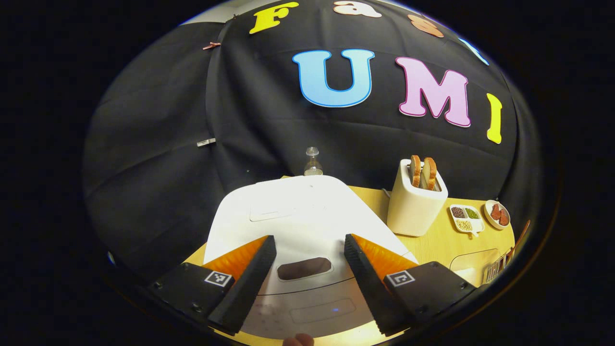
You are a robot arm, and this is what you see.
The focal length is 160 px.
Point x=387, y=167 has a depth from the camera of 56.1 cm.
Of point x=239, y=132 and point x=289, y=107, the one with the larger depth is point x=239, y=132.
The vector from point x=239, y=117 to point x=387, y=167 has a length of 73.6 cm.
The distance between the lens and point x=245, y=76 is 54.4 cm.
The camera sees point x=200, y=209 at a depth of 68.6 cm.
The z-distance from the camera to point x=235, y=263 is 9.1 cm.
